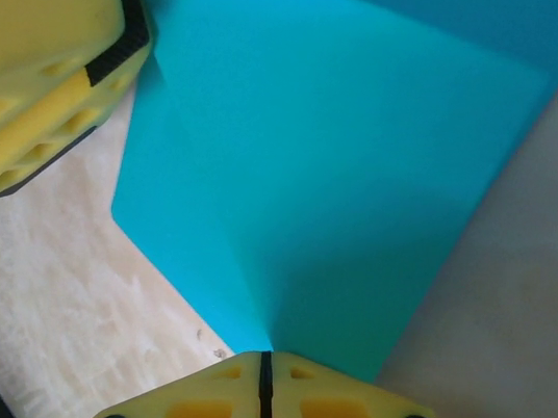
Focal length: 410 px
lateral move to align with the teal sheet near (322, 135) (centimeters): right by 1.1
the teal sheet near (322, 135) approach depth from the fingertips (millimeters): 11
